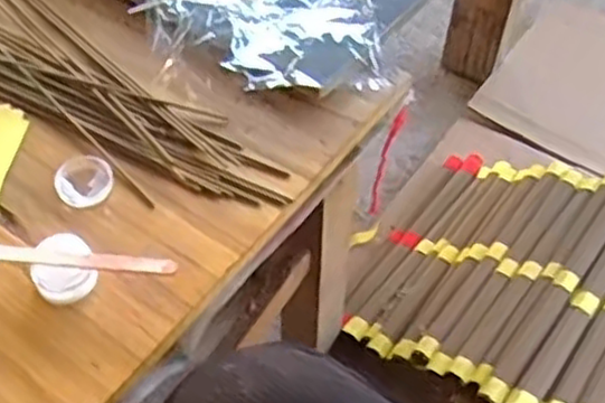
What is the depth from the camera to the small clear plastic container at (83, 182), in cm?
53.8
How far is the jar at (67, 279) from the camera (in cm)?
48.2
